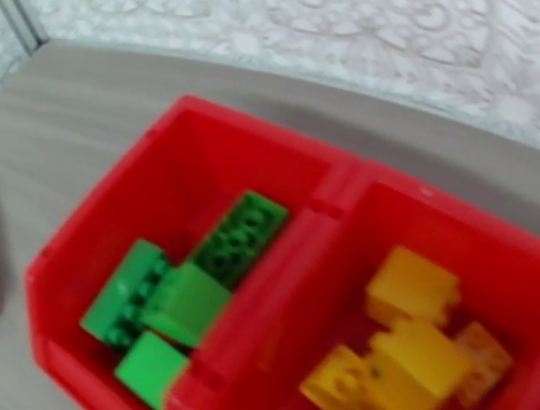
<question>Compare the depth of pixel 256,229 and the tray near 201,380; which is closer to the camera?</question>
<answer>The tray near 201,380.</answer>
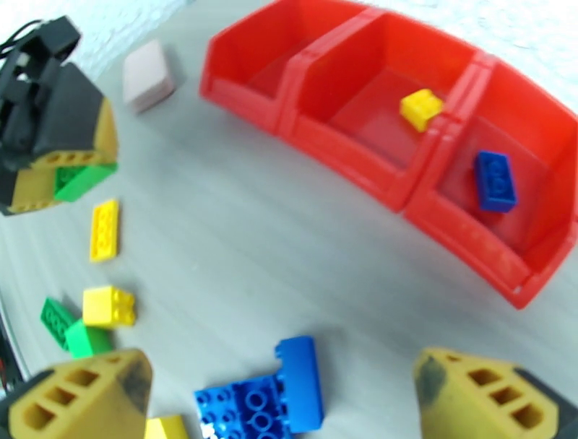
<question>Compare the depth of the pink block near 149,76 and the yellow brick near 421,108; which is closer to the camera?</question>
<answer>The yellow brick.</answer>
